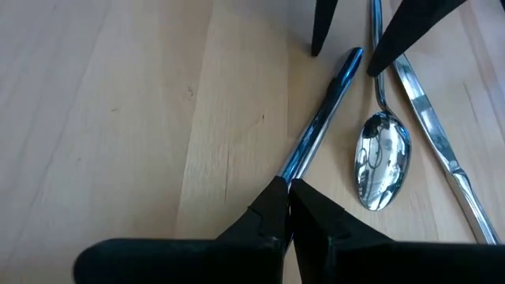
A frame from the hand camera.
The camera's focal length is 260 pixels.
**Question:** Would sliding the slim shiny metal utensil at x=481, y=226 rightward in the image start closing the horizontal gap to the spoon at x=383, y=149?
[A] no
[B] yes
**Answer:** [A]

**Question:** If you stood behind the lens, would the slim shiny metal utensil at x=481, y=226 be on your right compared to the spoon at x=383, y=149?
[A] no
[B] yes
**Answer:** [B]

